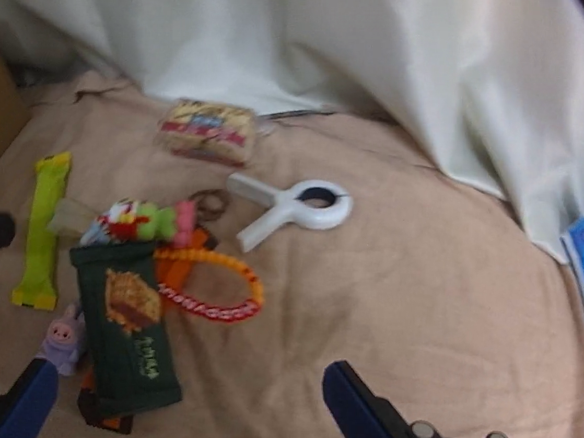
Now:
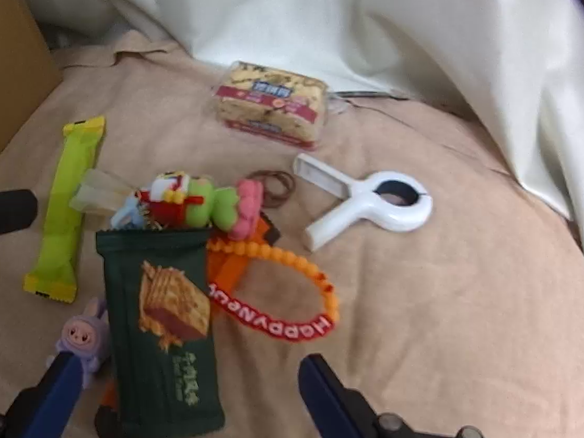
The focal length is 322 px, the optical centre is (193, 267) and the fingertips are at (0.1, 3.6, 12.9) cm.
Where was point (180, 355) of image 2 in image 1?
[140, 339]
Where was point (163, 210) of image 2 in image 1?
[119, 229]
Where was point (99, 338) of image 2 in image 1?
[77, 334]
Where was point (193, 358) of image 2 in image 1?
[150, 340]
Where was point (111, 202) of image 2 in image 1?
[79, 225]
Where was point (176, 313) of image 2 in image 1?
[134, 306]
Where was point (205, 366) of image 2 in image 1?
[160, 347]
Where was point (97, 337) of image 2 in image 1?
[75, 334]
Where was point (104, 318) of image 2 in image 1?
[80, 318]
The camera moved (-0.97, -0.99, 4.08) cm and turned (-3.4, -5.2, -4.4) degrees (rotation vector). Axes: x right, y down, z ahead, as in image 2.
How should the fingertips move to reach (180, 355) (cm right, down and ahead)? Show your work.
Match in image 1: (140, 339)
Lens distortion: small
Corrected for the turn = (140, 339) rotated by (3.4, 5.2, 4.4) degrees = (166, 315)
Disparity in y = 315 - 355 = -40 px
Pixels from centre = 315 - 267 = 48 px
Depth = (focal length * move down - pixels from centre * move ahead) / disparity = (322 * (-0.99) - 48 * 4.08) / (-40) = (-318.78 - 195.84) / (-40) = -514.62 / (-40) = 12.9 cm
Right of the camera = (x - centre x) * depth / focal length = (180 - 193) * 12.9 / 322 = -0.5 cm
Down from the camera = (y - centre y) * depth / focal length = (355 - 267) * 12.9 / 322 = 3.5 cm
From the fingertips = (right, down, depth) - fingertips = (-0.5, 3.5, 12.9) - (0.1, 3.6, 12.9) = (-0.6, -0.1, 0.0) cm
Between the fingers? yes
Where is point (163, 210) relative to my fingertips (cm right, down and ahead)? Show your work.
Match in image 1: (119, 229)
Lens distortion: small
Corrected for the turn = (119, 229) rotated by (3.4, 5.2, 4.4) degrees = (152, 206)
Disparity in x = 152 - 163 = -11 px
Pixels from centre = 152 - 193 = -41 px
Depth = (focal length * move right - pixels from centre * move ahead) / disparity = (322 * (-0.97) - (-41) * 4.08) / (-11) = (-312.34 - (-167.28)) / (-11) = -145.06 / (-11) = 13.2 cm
Right of the camera = (x - centre x) * depth / focal length = (163 - 193) * 13.2 / 322 = -1.2 cm
Down from the camera = (y - centre y) * depth / focal length = (210 - 267) * 13.2 / 322 = -2.3 cm
From the fingertips = (right, down, depth) - fingertips = (-1.2, -2.3, 13.2) - (0.1, 3.6, 12.9) = (-1.3, -5.9, 0.3) cm
Between the fingers? no
